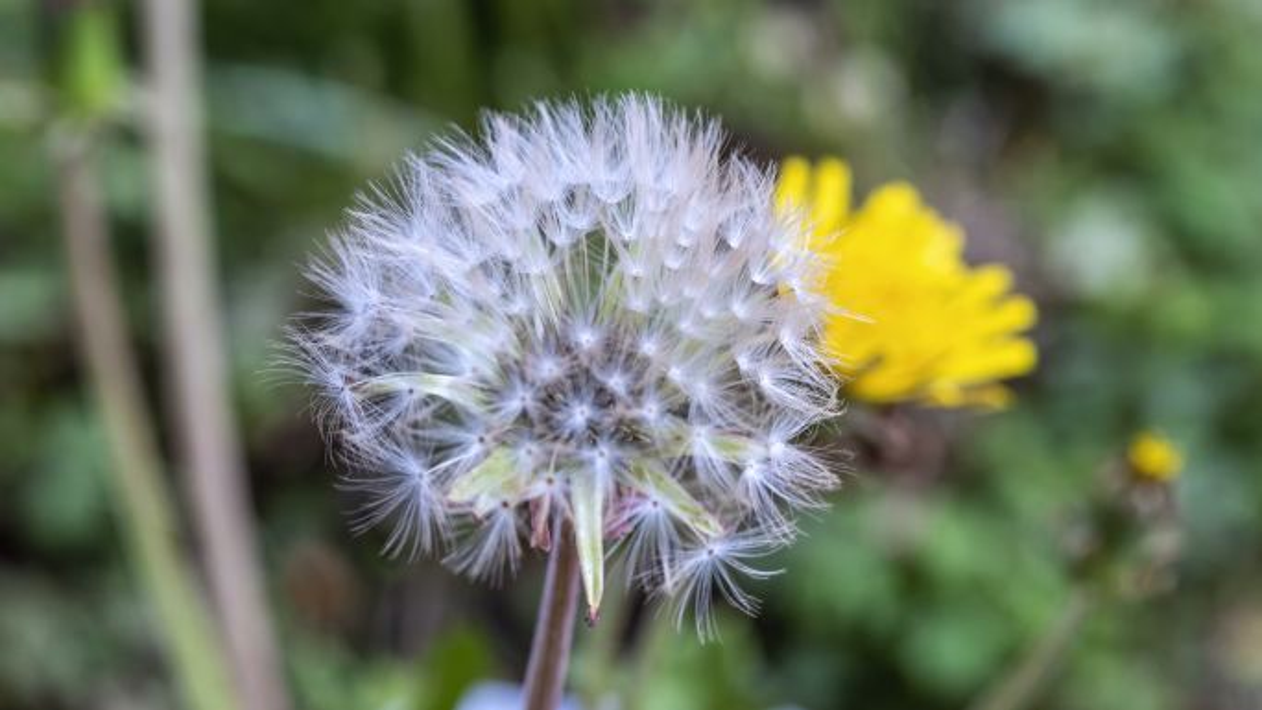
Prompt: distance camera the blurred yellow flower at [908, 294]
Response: 22.5 cm

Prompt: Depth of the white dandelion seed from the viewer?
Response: 18.0 cm

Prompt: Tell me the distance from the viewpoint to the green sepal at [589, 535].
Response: 17.0 cm

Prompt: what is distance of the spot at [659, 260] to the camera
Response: 18.5 cm

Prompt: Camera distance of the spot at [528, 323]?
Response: 18.4 cm

